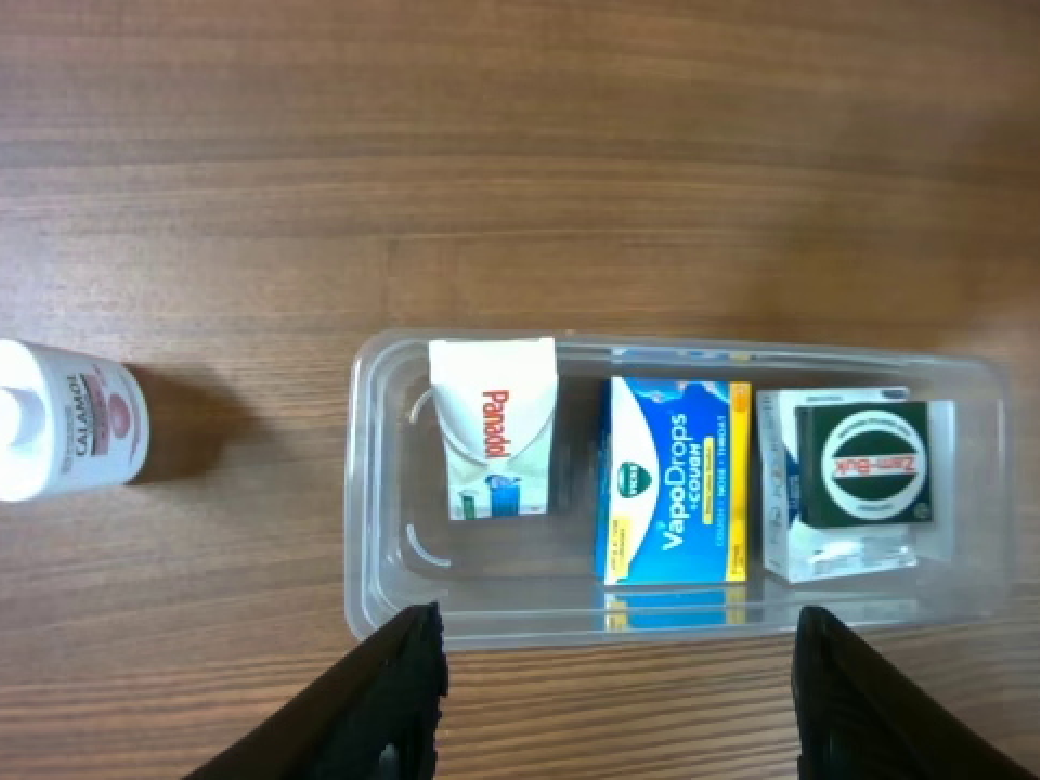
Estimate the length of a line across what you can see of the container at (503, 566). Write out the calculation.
Actual span ≈ 31.7 cm
Edges: (347, 488), (1010, 499)
Span in the image = √((1010 − 347)² + (499 − 488)²) = 663 px
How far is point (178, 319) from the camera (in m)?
0.360
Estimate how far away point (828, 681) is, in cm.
8.0
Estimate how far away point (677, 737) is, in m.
0.408
